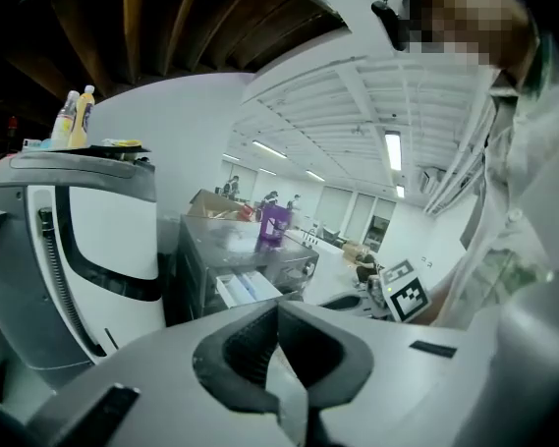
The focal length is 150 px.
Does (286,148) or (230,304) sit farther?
(286,148)

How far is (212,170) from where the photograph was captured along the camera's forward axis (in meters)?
1.599

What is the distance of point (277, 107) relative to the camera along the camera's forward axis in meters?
2.389

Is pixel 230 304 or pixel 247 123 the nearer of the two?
pixel 230 304

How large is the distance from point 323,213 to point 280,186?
184.2 centimetres

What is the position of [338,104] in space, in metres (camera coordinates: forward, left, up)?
(1.796, -0.883, 1.773)

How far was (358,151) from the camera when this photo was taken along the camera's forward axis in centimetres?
301.5

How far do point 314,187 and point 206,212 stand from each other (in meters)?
4.339

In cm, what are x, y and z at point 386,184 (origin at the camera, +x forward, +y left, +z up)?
(397.6, -331.4, 123.0)

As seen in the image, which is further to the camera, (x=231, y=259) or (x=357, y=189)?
(x=357, y=189)

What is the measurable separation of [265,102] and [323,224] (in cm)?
392.1

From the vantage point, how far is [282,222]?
2.545 ft

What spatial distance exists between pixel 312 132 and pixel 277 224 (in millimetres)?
3075

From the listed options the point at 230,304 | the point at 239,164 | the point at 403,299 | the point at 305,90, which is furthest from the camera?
the point at 239,164

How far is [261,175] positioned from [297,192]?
1.534 m

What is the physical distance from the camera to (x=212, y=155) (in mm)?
1543

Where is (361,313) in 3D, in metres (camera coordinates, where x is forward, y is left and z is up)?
(0.203, -0.134, -0.147)

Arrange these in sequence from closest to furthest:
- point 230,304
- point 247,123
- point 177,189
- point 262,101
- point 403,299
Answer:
point 403,299 < point 230,304 < point 177,189 < point 262,101 < point 247,123

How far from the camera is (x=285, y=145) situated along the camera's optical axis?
13.853ft

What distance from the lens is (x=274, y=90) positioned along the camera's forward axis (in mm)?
1897

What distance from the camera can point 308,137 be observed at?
10.722ft

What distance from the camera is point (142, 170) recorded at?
1.172 ft

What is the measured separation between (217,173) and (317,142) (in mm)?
2824
